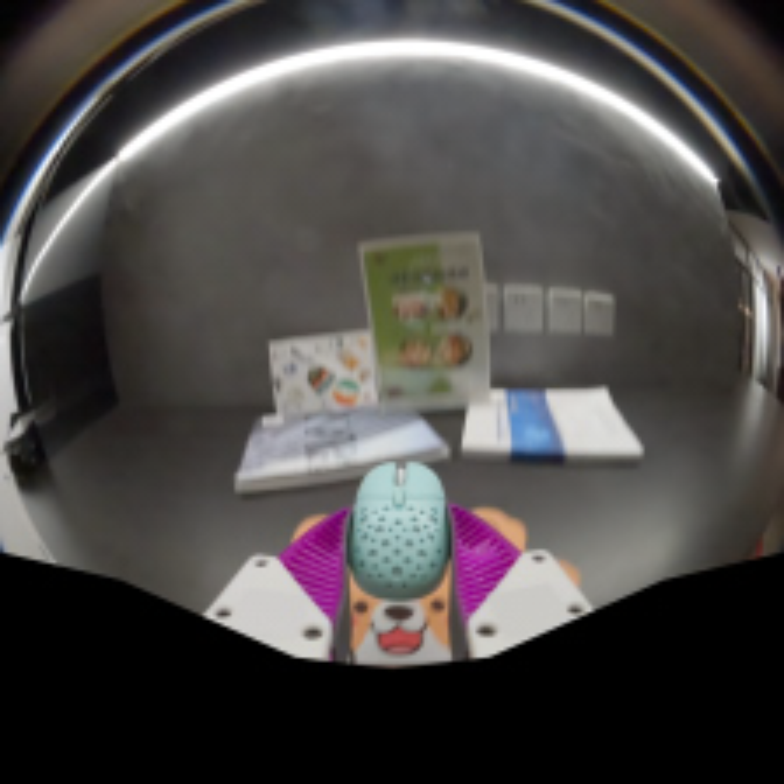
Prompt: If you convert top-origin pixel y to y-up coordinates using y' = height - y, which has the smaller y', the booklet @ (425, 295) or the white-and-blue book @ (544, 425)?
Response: The white-and-blue book.

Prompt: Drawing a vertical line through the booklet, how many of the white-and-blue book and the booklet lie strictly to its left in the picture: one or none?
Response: None.

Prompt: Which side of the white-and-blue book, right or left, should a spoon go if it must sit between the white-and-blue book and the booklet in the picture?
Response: Left.

